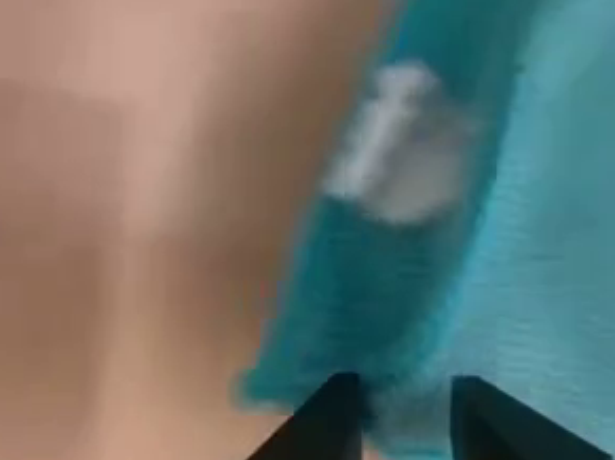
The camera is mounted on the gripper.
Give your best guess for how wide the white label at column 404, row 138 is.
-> 21 millimetres
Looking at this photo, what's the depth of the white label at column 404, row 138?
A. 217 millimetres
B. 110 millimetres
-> B. 110 millimetres
